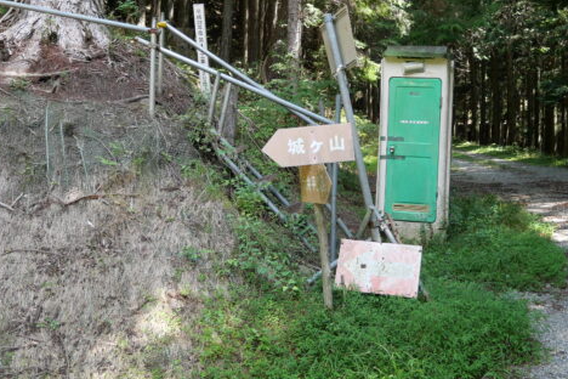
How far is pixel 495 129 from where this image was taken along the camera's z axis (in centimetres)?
3343

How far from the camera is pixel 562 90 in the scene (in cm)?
2079

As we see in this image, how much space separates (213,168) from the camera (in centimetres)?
602

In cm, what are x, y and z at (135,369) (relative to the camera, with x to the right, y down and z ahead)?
(-98, 119, 417)

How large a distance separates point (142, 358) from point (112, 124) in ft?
8.17

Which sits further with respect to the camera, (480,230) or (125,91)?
(480,230)

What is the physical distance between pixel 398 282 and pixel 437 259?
2187 mm

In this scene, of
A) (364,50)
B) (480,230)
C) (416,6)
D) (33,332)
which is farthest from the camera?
(364,50)

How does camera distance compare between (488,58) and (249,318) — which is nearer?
(249,318)

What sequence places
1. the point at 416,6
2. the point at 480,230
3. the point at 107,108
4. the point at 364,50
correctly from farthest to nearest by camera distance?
1. the point at 364,50
2. the point at 416,6
3. the point at 480,230
4. the point at 107,108

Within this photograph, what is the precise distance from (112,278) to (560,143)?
2777 cm

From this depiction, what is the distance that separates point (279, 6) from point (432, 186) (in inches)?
377

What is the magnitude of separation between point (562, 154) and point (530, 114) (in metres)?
7.44

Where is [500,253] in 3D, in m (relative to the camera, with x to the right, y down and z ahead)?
(2.48, 0.72, 7.00)

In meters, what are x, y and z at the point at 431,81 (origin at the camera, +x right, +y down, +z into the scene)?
(1.99, -1.45, 8.09)

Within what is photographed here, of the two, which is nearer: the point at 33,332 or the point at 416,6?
the point at 33,332

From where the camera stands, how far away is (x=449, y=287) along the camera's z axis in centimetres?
567

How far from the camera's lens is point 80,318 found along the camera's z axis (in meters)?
4.45

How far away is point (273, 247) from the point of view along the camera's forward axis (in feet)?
18.3

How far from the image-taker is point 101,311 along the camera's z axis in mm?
4521

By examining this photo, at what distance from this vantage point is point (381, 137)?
8.36 m

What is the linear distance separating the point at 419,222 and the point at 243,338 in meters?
4.33

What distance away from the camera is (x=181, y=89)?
6.88 m
